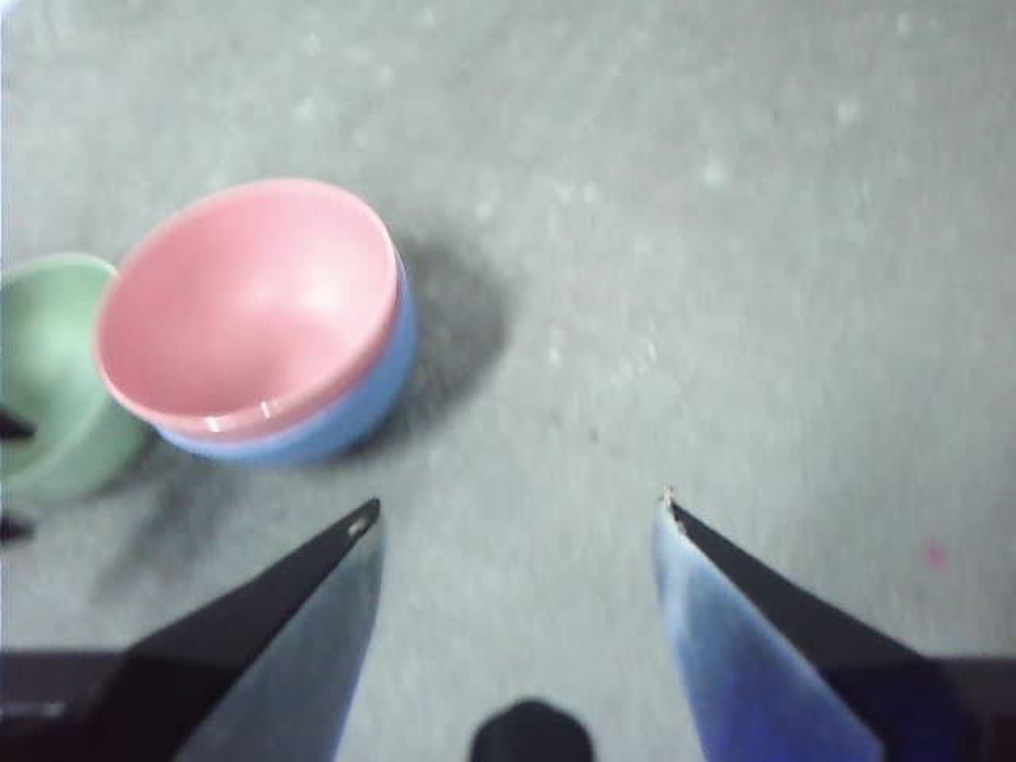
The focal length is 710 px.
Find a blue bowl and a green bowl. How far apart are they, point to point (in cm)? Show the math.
Blue bowl: at (337, 427), depth ~ 32.3 cm
Green bowl: at (86, 437), depth ~ 36.6 cm
Offset across the image ~ 13.8 cm
Depth offset = 36.6 - 32.3 = 4.3 cm
Total distance = sqrt(offset across the image**2 + depth offset**2) = sqrt(13.8**2 + 4.3**2) = 14.5 cm
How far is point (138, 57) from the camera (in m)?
0.65
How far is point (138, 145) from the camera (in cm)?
58.3
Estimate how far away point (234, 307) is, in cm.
40.9
